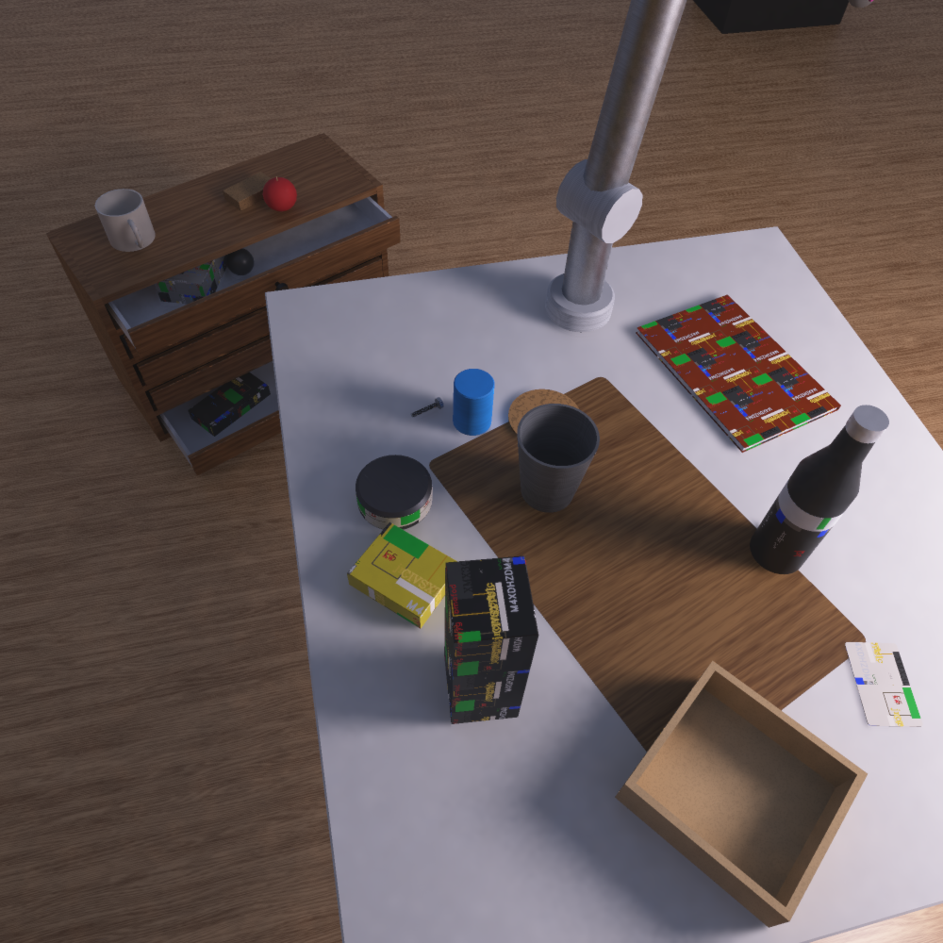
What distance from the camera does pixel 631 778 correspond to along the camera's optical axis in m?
0.662

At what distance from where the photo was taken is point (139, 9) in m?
3.068

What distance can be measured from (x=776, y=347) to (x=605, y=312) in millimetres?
234

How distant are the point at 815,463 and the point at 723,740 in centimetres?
27.6

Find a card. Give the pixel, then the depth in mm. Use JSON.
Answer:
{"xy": [883, 685], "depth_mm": 768}

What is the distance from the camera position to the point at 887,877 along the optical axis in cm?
66.7

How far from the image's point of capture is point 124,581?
5.258ft

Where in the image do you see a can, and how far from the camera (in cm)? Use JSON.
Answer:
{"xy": [394, 491], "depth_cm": 84.3}

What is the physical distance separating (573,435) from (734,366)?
294mm

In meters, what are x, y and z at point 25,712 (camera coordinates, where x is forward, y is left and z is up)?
(1.438, 0.834, -0.451)

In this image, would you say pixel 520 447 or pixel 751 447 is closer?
pixel 520 447

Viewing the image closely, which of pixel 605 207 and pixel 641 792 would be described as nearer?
pixel 641 792

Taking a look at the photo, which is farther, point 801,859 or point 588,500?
point 588,500

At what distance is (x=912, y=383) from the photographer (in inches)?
79.16

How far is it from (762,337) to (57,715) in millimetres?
1390

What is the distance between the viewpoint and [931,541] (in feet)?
2.855

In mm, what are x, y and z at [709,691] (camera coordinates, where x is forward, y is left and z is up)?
(753, -234, -216)

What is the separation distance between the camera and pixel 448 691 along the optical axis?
2.422ft

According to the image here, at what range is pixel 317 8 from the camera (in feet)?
10.250
